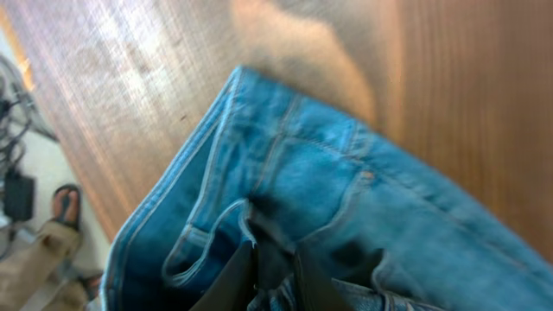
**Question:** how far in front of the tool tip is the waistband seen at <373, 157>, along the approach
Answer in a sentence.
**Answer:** The gripper's remaining advance to be level with the waistband seen at <373, 157> is 100 mm.

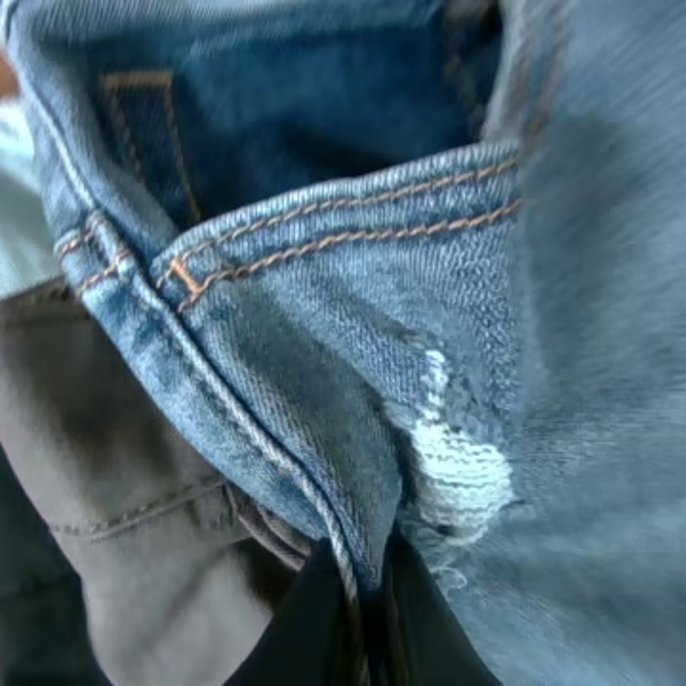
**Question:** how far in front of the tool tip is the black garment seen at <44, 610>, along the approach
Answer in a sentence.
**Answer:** The gripper's remaining advance to be level with the black garment seen at <44, 610> is 23 mm.

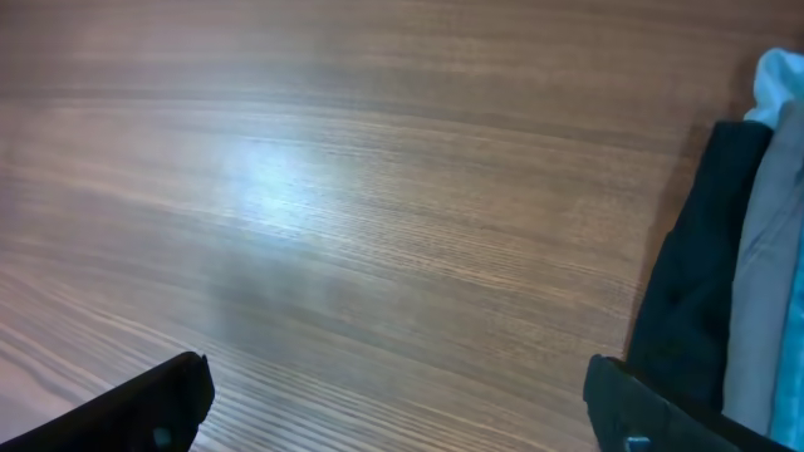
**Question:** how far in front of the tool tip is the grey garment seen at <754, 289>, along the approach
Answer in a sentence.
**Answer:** The gripper's remaining advance to be level with the grey garment seen at <754, 289> is 170 mm.

